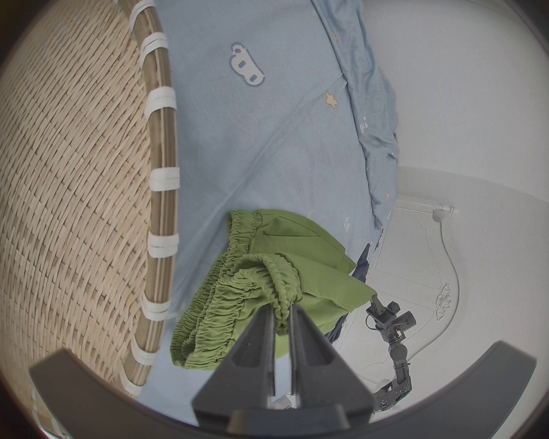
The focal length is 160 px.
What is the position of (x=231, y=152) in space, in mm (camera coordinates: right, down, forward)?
(-40, -62, 138)

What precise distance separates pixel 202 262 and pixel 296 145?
0.599 feet

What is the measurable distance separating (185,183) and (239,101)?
3.71 inches

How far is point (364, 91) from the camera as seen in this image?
0.30m

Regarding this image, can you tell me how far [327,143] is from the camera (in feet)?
0.86

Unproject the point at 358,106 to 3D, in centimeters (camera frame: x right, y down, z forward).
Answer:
(21.2, -29.2, 32.1)

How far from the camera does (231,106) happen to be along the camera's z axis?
0.13m

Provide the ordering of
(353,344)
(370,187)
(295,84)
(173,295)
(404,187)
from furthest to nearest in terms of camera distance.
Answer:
(404,187) → (353,344) → (370,187) → (295,84) → (173,295)

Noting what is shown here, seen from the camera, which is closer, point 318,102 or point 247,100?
point 247,100

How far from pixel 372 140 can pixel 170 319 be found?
58.3cm

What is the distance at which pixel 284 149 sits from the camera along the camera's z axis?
18.8 centimetres

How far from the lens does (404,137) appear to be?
3.526 feet

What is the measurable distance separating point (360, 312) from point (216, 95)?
117.2cm

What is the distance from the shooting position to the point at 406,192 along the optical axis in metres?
1.16

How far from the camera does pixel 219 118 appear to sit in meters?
0.12

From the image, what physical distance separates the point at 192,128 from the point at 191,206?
0.06 meters

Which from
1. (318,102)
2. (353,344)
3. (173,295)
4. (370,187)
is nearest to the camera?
(173,295)

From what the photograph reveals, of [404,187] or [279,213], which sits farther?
[404,187]

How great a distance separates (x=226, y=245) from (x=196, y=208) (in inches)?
1.93

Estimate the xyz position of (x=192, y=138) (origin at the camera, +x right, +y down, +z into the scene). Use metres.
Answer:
(-0.066, -0.065, 0.111)

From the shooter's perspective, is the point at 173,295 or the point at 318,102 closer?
the point at 173,295

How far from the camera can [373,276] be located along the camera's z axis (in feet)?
3.00

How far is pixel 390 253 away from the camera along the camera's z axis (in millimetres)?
931
